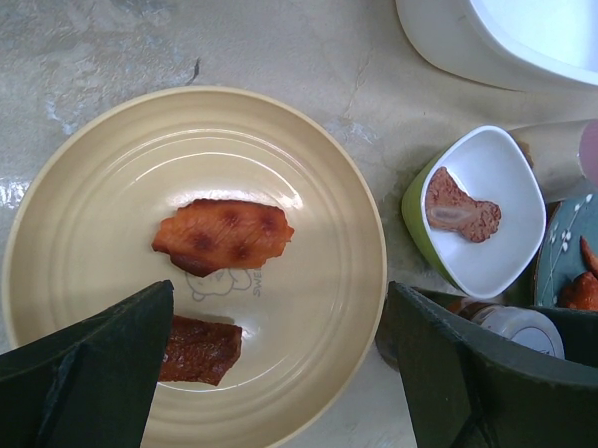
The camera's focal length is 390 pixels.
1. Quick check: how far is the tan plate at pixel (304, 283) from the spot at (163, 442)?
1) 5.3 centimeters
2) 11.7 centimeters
2
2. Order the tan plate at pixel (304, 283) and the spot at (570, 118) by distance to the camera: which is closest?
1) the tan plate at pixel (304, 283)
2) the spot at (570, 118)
1
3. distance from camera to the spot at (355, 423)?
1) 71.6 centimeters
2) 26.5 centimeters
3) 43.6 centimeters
2
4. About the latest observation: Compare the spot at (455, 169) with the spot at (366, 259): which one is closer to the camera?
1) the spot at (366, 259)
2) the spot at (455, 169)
1
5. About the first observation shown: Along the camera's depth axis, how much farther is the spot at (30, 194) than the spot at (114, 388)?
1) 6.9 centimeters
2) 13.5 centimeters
1
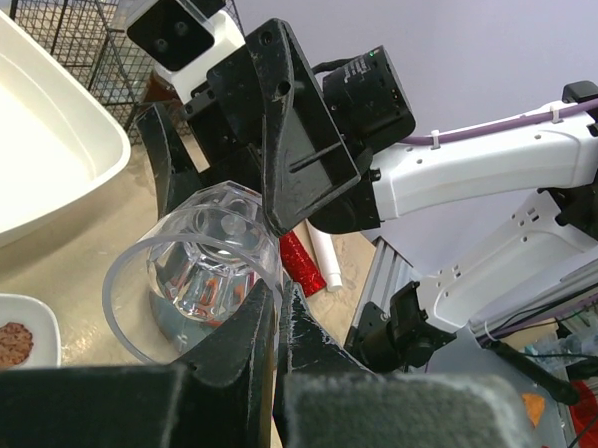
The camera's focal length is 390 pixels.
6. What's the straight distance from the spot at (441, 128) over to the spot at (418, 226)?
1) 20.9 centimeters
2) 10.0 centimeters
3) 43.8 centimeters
1
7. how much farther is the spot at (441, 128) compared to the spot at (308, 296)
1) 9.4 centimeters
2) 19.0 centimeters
1
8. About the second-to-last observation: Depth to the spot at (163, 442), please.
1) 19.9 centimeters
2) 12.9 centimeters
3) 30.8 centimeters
1
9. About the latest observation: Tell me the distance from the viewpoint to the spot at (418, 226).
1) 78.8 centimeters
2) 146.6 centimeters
1
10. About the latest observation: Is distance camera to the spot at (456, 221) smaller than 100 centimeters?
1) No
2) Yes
2
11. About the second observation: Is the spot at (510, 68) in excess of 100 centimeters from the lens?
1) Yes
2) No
2
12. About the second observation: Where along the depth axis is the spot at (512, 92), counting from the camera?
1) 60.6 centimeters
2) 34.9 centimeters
1
